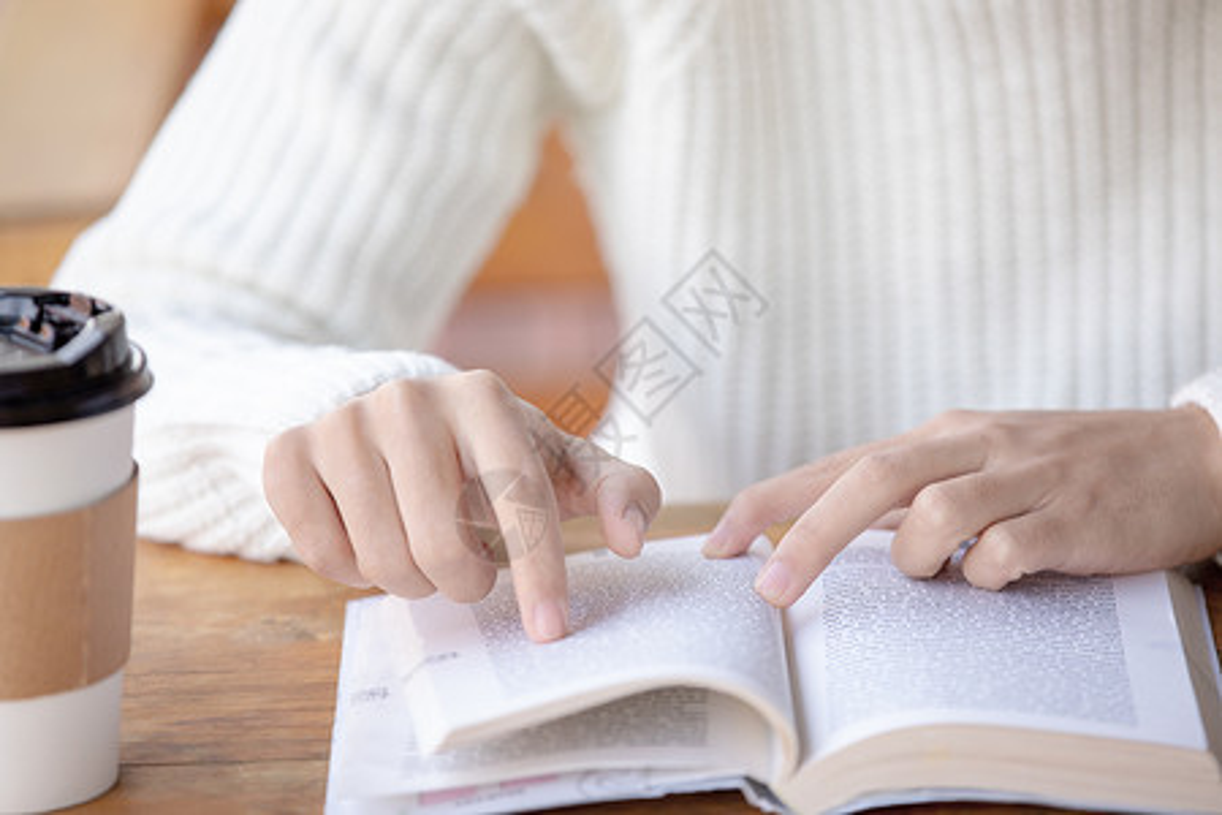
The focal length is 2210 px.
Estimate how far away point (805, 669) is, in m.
0.73
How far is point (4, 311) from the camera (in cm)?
68.5
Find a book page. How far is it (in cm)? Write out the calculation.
Pixel: (511, 756)
Opposite edges: (338, 723), (767, 751)
Span in pixels = sqrt((767 - 338)**2 + (751 - 723)**2) = 430 px
True span ~ 13.5 cm
Distance = focal length * true span / span in pixels = 2210 * 13.5 / 430 = 69.4 cm
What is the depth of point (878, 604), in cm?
75.8
